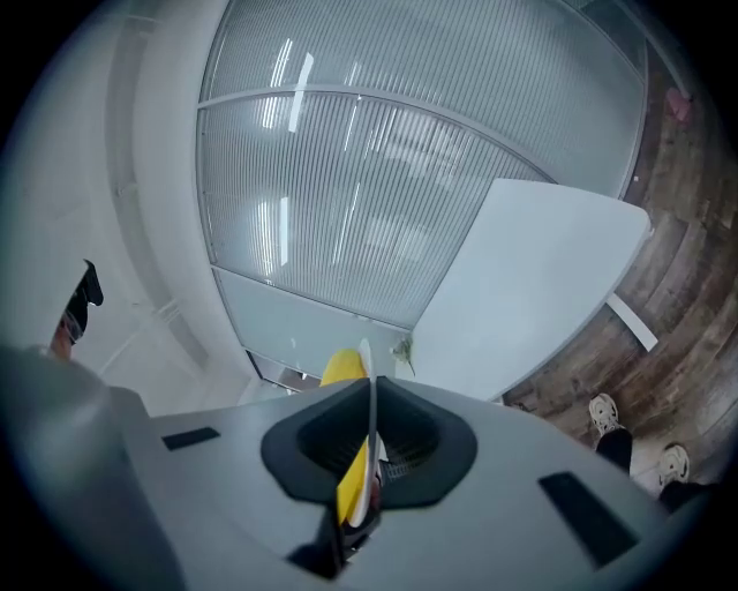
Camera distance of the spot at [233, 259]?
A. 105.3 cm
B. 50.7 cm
A.
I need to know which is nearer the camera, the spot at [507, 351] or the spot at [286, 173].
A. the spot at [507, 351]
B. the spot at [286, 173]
A.
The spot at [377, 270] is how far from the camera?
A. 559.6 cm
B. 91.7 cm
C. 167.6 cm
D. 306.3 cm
B.
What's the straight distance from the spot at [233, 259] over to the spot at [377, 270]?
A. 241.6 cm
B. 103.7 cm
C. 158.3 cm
B.
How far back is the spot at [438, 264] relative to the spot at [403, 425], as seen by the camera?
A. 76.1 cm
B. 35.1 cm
A.
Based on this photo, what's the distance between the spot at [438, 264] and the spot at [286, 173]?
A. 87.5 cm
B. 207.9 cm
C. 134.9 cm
A.
